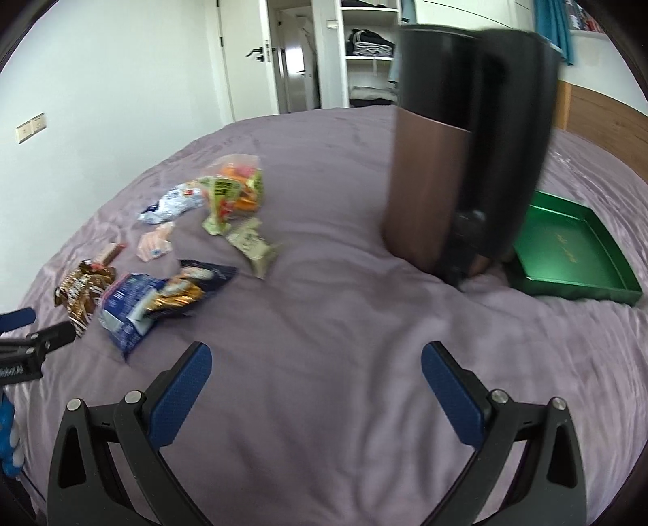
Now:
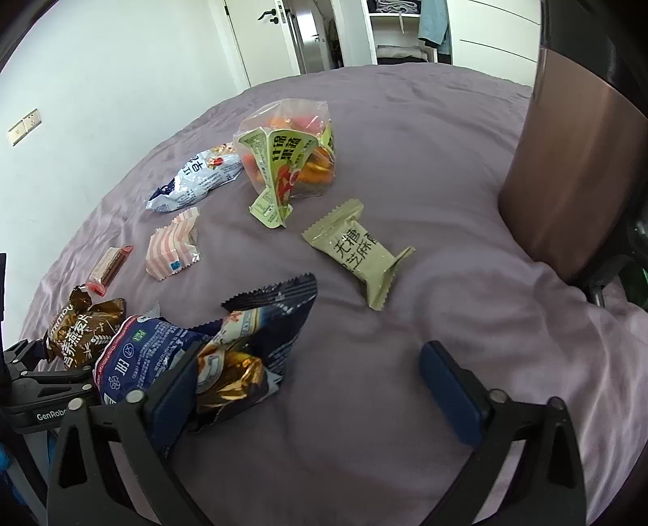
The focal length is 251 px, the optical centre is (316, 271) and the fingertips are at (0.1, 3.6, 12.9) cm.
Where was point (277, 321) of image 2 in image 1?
[213, 279]
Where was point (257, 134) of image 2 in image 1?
[208, 179]
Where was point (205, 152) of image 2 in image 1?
[182, 184]
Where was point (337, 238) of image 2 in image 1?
[241, 238]
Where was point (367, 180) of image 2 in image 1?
[279, 208]
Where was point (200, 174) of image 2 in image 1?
[177, 200]
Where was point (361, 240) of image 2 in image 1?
[252, 239]
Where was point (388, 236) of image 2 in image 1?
[275, 239]
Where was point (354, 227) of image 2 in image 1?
[250, 232]
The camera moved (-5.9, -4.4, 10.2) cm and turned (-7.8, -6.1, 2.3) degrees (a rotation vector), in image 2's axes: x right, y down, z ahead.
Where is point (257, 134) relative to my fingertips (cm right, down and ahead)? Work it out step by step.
Same point in image 1: (208, 179)
Lens distortion: too large to triangulate
Estimated depth: about 13.3 cm
Right of the camera: about -3.6 cm
Down from the camera: about -8.4 cm
From the fingertips = (right, down, depth) - fingertips = (-3.6, -8.4, 13.3) - (0.1, 3.6, 12.9) = (-3.7, -12.0, 0.4) cm
If I closed now, would that point be between the fingertips? no
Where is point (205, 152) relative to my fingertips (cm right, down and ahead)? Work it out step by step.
Same point in image 1: (182, 184)
Lens distortion: too large to triangulate
Estimated depth: about 22.7 cm
Right of the camera: about -11.8 cm
Down from the camera: about -12.8 cm
From the fingertips = (right, down, depth) - fingertips = (-11.8, -12.8, 22.7) - (0.1, 3.6, 12.9) = (-11.9, -16.4, 9.8) cm
If I closed now, would that point be between the fingertips? no
